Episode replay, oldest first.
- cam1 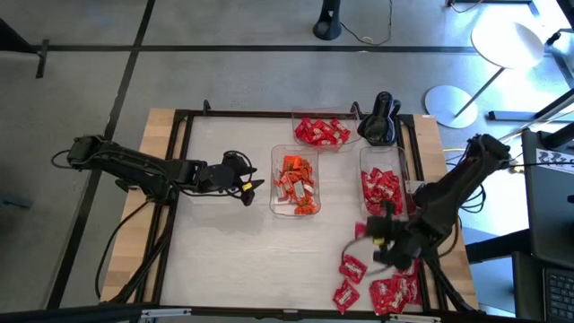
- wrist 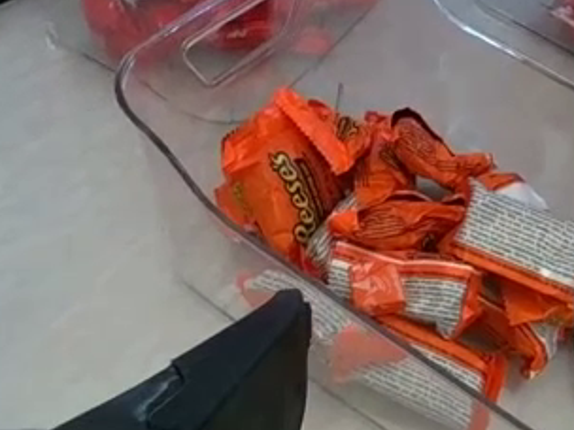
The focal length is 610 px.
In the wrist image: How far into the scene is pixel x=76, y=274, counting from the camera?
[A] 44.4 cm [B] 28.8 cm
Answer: [B]
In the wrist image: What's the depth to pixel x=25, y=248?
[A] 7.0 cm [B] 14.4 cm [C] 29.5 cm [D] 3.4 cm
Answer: [C]
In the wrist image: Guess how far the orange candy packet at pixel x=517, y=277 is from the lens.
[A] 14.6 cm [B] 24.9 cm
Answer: [B]
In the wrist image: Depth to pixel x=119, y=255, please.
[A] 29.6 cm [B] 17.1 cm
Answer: [A]
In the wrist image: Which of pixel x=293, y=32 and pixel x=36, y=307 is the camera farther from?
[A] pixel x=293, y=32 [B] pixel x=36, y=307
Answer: [A]
